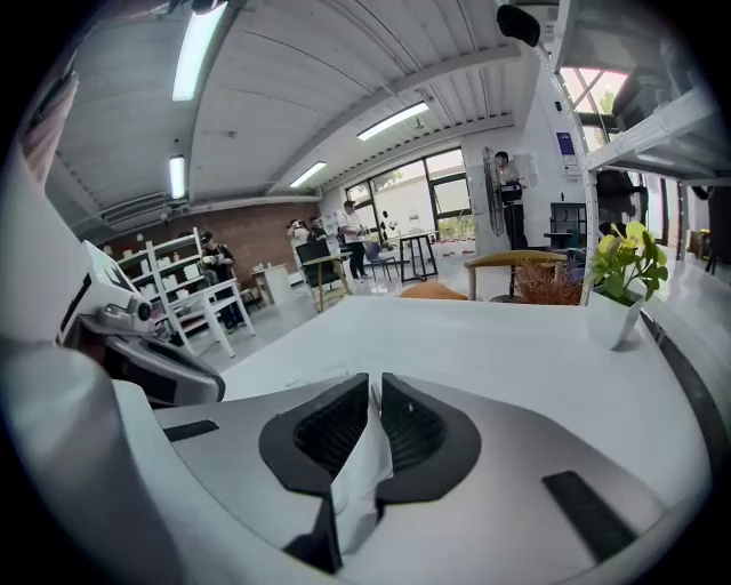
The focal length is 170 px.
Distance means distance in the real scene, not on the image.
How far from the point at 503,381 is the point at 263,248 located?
5199 millimetres

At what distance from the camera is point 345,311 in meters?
0.432

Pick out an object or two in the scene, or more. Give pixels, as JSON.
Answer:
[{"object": "pack", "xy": [363, 458]}]

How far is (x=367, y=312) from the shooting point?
15.62 inches

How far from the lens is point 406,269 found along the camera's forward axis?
3.672m

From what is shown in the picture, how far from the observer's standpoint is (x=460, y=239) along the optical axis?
353.3 centimetres

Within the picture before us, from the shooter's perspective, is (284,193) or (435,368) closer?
(435,368)

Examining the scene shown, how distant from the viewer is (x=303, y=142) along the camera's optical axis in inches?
96.58

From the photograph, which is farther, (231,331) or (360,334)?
(231,331)

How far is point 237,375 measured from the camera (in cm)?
24.0

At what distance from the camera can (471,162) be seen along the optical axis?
108.74 inches

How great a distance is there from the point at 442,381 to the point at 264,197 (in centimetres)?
531.9

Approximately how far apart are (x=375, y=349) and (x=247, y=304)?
4.348m

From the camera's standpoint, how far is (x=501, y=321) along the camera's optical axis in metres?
0.244

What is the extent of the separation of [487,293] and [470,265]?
4.940ft

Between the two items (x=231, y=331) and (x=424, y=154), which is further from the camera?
(x=424, y=154)

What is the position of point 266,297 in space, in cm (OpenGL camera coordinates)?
(-244.8, -14.7, -357.6)

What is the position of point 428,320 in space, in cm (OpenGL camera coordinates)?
(10.2, -5.4, -30.7)
